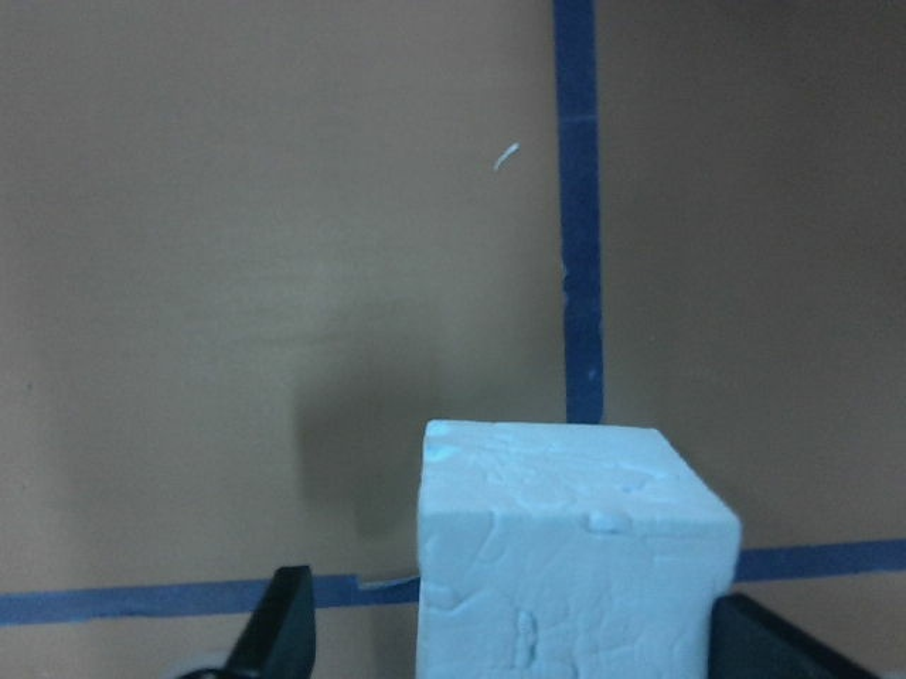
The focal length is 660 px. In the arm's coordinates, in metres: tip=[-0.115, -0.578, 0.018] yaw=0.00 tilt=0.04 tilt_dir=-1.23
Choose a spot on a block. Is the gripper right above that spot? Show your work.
Block: pixel (575, 552)
Spot straight below the gripper: (507, 577)
Gap right in the image: about 0.009 m
Gap up in the image: about 0.025 m
Image right, in the arm's axes = (cos(yaw), sin(yaw)) = (cos(0.00), sin(0.00)) = (1.000, 0.000)
Image up, in the arm's axes = (-sin(yaw), cos(yaw)) = (0.000, 1.000)
Move = gap right * image right + gap up * image up = 0.009 * (1.000, 0.000) + 0.025 * (0.000, 1.000) = (0.009, 0.025) m
New position = tip + move = (-0.115, -0.578) + (0.009, 0.025) = (-0.106, -0.553) m
Length of the move = sqrt(0.009^2 + 0.025^2) = 0.027 m
Lined up (within 0.02 m)? 0.027 >= 0.02, so no
